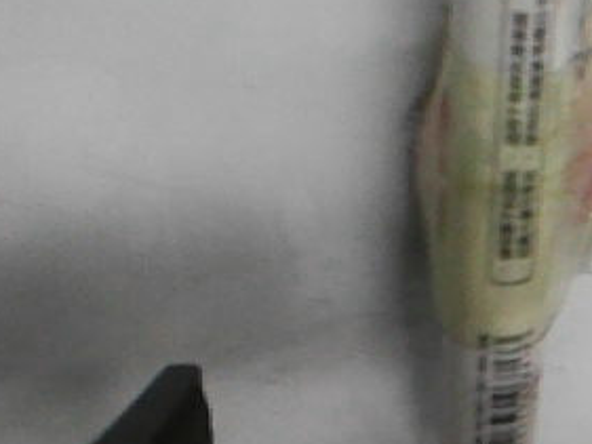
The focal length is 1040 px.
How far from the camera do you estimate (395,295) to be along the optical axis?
16.6cm

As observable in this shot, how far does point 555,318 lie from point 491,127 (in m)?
0.054

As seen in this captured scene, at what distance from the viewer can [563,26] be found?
0.395 ft

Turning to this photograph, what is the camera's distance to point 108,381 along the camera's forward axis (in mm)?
173

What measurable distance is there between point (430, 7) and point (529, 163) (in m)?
0.029

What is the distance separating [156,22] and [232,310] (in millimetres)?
48

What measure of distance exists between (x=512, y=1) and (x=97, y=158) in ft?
0.218

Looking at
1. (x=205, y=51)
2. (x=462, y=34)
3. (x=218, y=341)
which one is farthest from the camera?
(x=218, y=341)

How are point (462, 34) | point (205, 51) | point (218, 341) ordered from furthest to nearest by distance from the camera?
point (218, 341), point (205, 51), point (462, 34)

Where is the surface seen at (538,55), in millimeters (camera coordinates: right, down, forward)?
(29, -20, 120)

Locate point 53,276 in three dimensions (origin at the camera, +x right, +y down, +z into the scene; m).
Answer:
(-0.036, 0.008, 0.163)

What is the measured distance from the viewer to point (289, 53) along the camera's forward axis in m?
0.146

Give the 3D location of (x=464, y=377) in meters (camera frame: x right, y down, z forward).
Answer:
(0.024, 0.022, 0.147)

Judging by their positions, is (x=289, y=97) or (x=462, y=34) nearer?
(x=462, y=34)

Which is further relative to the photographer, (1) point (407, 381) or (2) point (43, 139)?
(1) point (407, 381)

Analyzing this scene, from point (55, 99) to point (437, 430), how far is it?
8.3 cm

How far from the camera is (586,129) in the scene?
133 millimetres

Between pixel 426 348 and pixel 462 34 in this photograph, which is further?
pixel 426 348

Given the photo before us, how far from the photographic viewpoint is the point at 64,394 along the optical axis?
0.174m

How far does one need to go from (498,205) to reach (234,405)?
0.218 ft

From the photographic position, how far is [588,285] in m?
0.166

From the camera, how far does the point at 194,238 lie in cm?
16.0

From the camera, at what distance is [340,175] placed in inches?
6.12
